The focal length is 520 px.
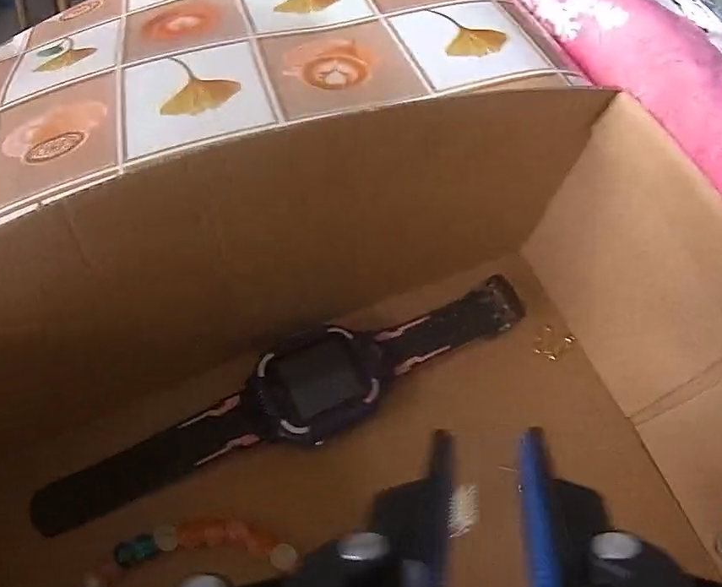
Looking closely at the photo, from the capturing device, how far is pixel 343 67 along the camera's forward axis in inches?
12.56

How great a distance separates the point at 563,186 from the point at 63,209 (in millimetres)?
187

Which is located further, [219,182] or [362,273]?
[362,273]

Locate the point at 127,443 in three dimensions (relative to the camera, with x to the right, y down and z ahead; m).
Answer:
(-0.095, 0.056, 0.186)

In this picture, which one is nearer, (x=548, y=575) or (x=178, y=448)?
(x=548, y=575)

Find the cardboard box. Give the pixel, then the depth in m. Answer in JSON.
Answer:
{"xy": [226, 229], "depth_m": 0.148}

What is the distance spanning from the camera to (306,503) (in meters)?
0.18

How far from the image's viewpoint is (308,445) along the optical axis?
7.39 inches

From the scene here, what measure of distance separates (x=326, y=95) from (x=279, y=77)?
35mm

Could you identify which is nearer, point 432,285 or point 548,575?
point 548,575

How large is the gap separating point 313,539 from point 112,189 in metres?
0.14

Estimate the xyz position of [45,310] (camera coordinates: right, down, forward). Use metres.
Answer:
(-0.094, 0.003, 0.134)

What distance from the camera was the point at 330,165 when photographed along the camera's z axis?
146 millimetres

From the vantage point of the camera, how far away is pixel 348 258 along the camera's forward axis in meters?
0.19

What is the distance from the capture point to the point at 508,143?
0.17 meters

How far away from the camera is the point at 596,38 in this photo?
36.9 cm

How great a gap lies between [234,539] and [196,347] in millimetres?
71

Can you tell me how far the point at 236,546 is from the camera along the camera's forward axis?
0.561 ft
